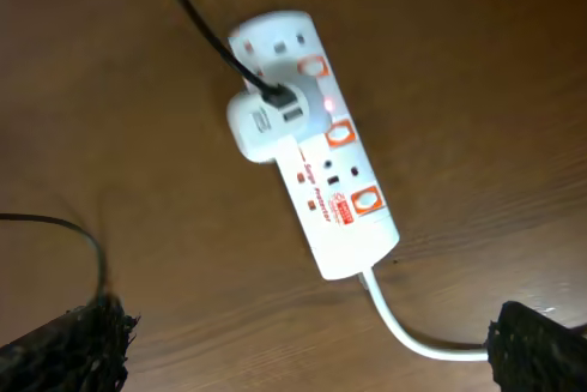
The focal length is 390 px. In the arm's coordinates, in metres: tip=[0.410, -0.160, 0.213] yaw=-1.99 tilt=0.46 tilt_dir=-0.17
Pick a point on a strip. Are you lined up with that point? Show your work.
Strip: at (334, 200)
Where the gripper would land: (345, 226)
Error right in the image ~ -0.009 m
Error up in the image ~ 0.019 m
Image right, in the arm's axes = (cos(yaw), sin(yaw)) = (cos(-1.99), sin(-1.99)) = (-0.407, -0.913)
Image up, in the arm's axes = (-sin(yaw), cos(yaw)) = (0.913, -0.407)
Move = error right * image right + error up * image up = -0.009 * (-0.407, -0.913) + 0.019 * (0.913, -0.407) = (0.021, 0.000) m
Target = tip + move = (0.410, -0.160) + (0.021, 0.000) = (0.431, -0.160) m
Distance to move = sqrt(0.021**2 + 0.000**2) = 0.021 m
Lined up (within 0.02 m)? 0.021 >= 0.02, so no
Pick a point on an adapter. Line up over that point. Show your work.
Adapter: at (259, 125)
Where the gripper would land: (345, 226)
Error right in the image ~ -0.058 m
Error up in the image ~ 0.072 m
Image right, in the arm's axes = (cos(yaw), sin(yaw)) = (cos(-1.99), sin(-1.99)) = (-0.407, -0.913)
Image up, in the arm's axes = (-sin(yaw), cos(yaw)) = (0.913, -0.407)
Move = error right * image right + error up * image up = -0.058 * (-0.407, -0.913) + 0.072 * (0.913, -0.407) = (0.089, 0.024) m
Target = tip + move = (0.410, -0.160) + (0.089, 0.024) = (0.499, -0.136) m
Distance to move = sqrt(0.089**2 + 0.024**2) = 0.092 m
Lined up to begin with (within 0.02 m)? 0.092 >= 0.02, so no
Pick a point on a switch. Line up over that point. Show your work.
Switch: at (340, 133)
Where the gripper would land: (345, 226)
Error right in the image ~ -0.004 m
Error up in the image ~ 0.070 m
Image right, in the arm's axes = (cos(yaw), sin(yaw)) = (cos(-1.99), sin(-1.99)) = (-0.407, -0.913)
Image up, in the arm's axes = (-sin(yaw), cos(yaw)) = (0.913, -0.407)
Move = error right * image right + error up * image up = -0.004 * (-0.407, -0.913) + 0.070 * (0.913, -0.407) = (0.066, -0.025) m
Target = tip + move = (0.410, -0.160) + (0.066, -0.025) = (0.476, -0.185) m
Distance to move = sqrt(0.066**2 + (-0.025)**2) = 0.071 m
Lined up to begin with (within 0.02 m)? 0.071 >= 0.02, so no
